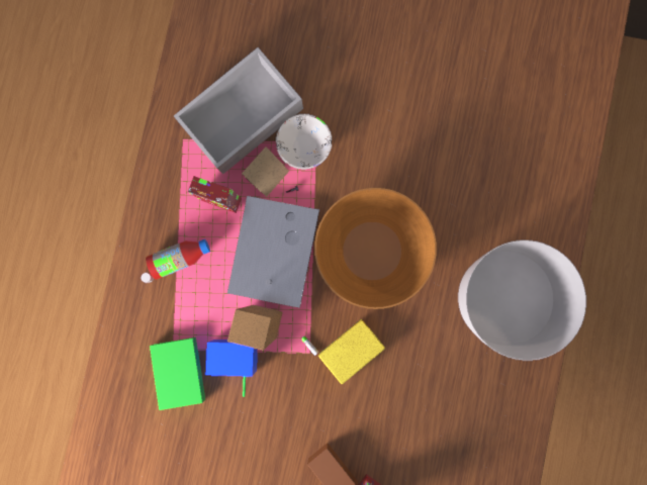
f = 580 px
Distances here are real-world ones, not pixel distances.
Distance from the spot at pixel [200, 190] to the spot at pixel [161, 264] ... 18.3 cm
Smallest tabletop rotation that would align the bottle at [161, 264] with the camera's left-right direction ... 22°
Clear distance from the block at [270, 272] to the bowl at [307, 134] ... 7.7 cm
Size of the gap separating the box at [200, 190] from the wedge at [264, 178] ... 3.7 cm
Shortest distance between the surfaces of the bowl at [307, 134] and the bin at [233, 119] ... 1.0 cm
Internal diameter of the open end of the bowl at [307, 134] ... 10.8 cm
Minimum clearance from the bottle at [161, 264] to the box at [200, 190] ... 7.3 cm
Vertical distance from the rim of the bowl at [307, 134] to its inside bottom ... 3.9 cm
